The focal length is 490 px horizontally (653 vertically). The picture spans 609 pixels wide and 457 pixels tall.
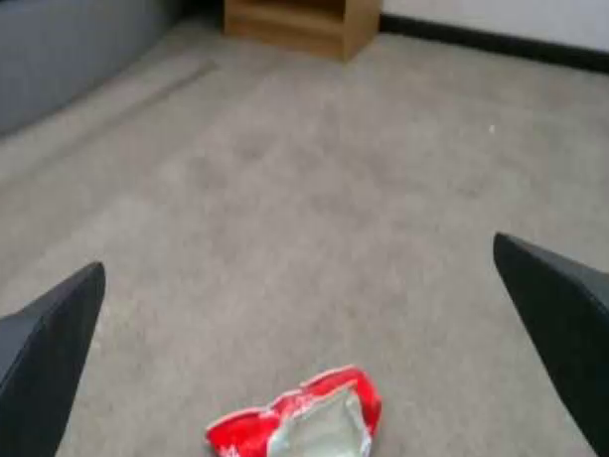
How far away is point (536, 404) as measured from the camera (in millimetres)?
560

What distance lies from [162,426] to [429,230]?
1.583 feet

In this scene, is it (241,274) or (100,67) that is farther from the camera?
(100,67)

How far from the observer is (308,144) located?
0.989m

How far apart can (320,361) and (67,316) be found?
0.489 m

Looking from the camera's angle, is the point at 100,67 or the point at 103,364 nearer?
the point at 103,364

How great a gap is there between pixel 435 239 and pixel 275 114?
453mm

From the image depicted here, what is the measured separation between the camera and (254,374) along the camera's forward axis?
21.68 inches

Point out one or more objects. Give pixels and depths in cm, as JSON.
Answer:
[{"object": "snack bag", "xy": [303, 446], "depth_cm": 45.0}]

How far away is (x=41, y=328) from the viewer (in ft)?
0.299

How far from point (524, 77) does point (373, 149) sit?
63.2 centimetres

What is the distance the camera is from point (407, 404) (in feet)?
1.777

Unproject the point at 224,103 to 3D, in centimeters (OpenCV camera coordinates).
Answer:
(-18.6, -21.5, 111.3)

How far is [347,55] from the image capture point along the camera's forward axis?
1.396m

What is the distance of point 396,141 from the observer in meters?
1.034

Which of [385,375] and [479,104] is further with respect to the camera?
[479,104]

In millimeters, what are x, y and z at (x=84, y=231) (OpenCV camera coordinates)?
(-331, 4, 715)

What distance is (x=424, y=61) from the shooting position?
1.438m
